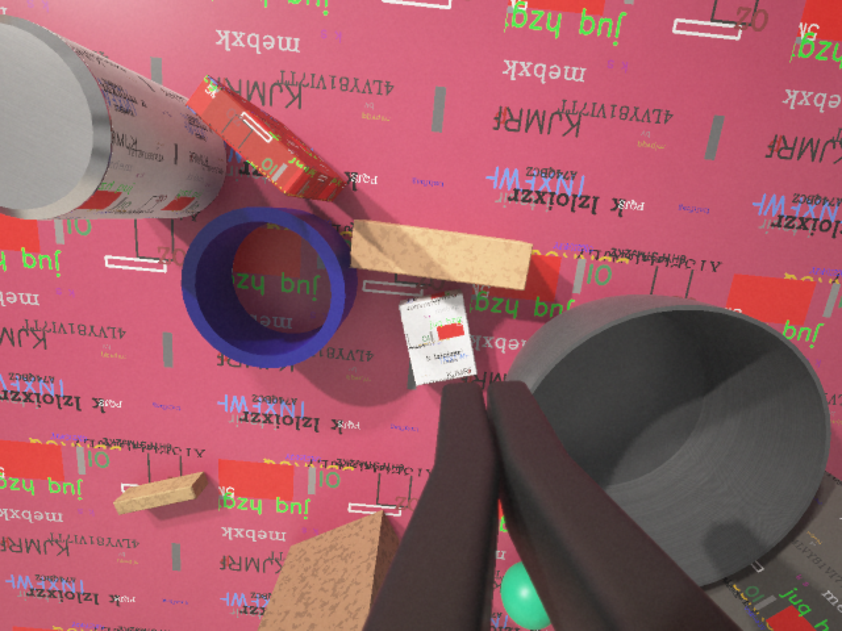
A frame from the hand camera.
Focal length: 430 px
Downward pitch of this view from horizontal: 77 degrees
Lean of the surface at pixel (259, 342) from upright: 0 degrees
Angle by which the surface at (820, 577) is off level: 90 degrees
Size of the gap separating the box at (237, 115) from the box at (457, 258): 0.02 m
